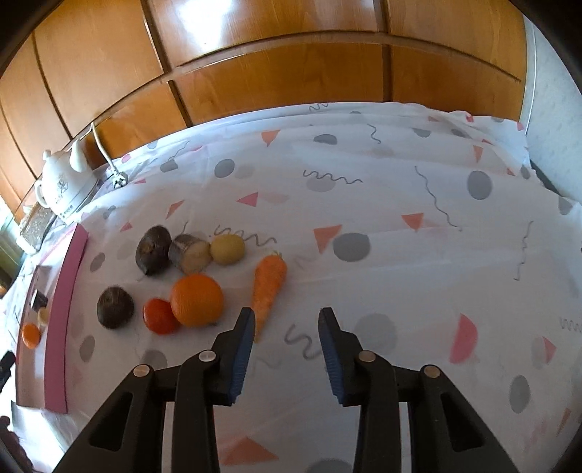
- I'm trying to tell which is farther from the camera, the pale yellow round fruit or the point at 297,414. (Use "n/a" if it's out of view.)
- The pale yellow round fruit
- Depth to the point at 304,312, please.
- About 5.9 inches
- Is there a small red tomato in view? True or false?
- True
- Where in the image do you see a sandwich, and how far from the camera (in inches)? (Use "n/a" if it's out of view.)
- n/a
